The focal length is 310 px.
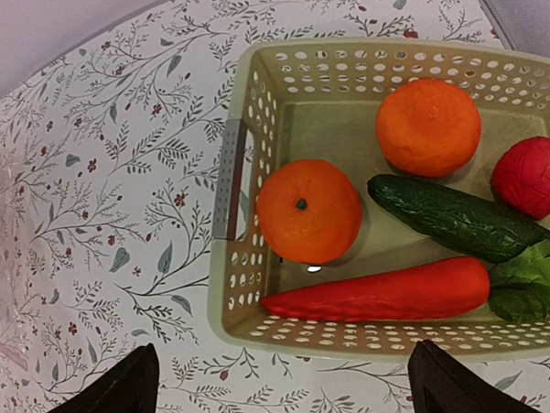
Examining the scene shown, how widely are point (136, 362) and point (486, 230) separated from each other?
223mm

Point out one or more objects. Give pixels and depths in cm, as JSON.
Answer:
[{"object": "green leaf", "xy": [534, 288], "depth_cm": 17.3}, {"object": "food", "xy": [428, 125], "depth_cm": 19.5}, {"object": "lattice basket", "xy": [231, 288], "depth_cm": 19.3}, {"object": "cucumber", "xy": [457, 220], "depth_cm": 19.6}, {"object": "red fruit", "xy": [533, 177], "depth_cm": 16.7}, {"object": "long red vegetable", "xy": [379, 296], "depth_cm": 20.3}]

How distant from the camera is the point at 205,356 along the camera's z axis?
0.859 ft

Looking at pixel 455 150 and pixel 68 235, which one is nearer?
pixel 455 150

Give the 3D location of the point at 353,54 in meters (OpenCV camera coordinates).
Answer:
(0.058, -0.112, 0.206)

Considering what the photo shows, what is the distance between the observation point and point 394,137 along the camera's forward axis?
206 mm

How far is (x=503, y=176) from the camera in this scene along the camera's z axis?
0.20 m

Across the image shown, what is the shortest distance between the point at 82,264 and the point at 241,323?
23.1 centimetres

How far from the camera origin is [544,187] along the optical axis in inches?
6.34

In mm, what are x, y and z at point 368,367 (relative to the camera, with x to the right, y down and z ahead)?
(77, 134, 228)

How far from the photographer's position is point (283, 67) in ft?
0.76

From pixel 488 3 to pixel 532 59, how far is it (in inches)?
7.84

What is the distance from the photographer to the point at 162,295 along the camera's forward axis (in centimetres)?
28.3

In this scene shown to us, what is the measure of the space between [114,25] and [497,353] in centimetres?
57.9

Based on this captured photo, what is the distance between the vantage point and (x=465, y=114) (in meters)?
0.19

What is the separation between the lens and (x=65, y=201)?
0.34 m

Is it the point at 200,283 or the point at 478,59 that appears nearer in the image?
the point at 478,59

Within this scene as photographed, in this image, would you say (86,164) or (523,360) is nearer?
(523,360)
